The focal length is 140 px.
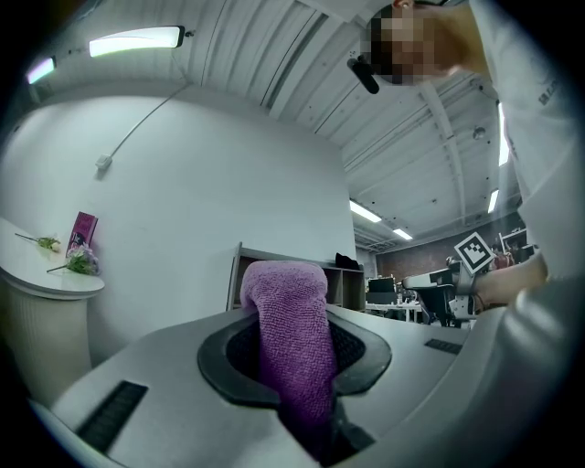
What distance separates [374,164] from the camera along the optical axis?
66.81 inches

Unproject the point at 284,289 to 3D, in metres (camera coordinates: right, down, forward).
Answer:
(-0.006, 0.038, 0.091)

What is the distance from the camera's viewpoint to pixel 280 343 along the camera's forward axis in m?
0.075

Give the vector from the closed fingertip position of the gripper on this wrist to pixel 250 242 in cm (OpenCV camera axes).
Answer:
(-24.3, -0.6, 64.1)

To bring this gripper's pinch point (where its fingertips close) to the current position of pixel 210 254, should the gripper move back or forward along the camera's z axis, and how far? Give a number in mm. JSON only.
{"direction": "forward", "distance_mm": 520}

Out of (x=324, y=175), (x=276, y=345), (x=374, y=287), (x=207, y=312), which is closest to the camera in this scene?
(x=276, y=345)

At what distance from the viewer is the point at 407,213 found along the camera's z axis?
274.6 centimetres

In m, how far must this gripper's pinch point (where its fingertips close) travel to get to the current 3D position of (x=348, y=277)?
1.046

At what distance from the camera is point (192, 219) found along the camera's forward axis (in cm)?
62.6

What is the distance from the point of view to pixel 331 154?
147.7 centimetres

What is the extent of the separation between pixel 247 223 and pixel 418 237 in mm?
5590

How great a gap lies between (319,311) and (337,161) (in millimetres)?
1777

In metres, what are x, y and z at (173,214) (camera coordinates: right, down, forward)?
(-0.619, -0.103, 0.579)

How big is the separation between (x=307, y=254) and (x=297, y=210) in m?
0.319

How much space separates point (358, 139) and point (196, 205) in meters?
1.881

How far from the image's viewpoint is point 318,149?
137.7 cm

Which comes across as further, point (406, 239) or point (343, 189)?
point (406, 239)

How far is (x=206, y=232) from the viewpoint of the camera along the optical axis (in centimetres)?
64.7

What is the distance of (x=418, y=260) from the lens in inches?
150.84

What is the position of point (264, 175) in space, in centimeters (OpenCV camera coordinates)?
(-20.1, -41.5, 92.4)

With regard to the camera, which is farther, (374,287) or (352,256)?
(374,287)

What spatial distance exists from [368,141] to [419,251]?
4654 mm

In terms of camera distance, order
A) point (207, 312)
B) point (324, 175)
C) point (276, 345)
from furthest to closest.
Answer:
point (324, 175)
point (207, 312)
point (276, 345)

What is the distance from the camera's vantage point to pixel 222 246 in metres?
0.670

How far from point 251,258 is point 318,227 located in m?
0.592

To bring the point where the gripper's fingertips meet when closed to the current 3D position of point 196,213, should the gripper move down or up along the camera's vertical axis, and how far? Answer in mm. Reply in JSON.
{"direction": "up", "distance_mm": 164}

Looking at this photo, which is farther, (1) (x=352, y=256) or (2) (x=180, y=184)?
(1) (x=352, y=256)
